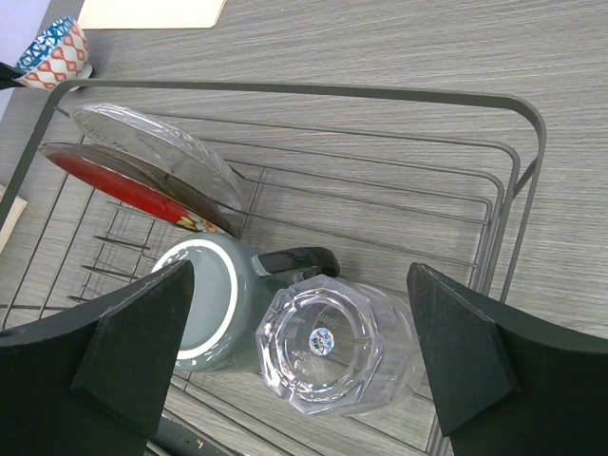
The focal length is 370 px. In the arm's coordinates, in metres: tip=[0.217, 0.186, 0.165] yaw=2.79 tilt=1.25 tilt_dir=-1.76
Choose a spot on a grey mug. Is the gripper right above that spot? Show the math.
Grey mug: pixel (204, 309)
Where the gripper would land: (336, 289)
Gap right in the image ≈ -0.078 m
Gap up in the image ≈ -0.006 m
Image right, in the arm's axes = (cos(yaw), sin(yaw)) = (cos(2.79), sin(2.79)) = (-0.939, 0.344)
Image up, in the arm's axes = (-sin(yaw), cos(yaw)) = (-0.344, -0.939)
Move = gap right * image right + gap up * image up = -0.078 * (-0.939, 0.344) + (-0.006) * (-0.344, -0.939) = (0.075, -0.021) m
Target = tip + move = (0.217, 0.186) + (0.075, -0.021) = (0.292, 0.165) m
Length of the move = sqrt(0.075^2 + (-0.021)^2) = 0.078 m
Lined up (within 0.02 m)? 0.078 >= 0.02, so no
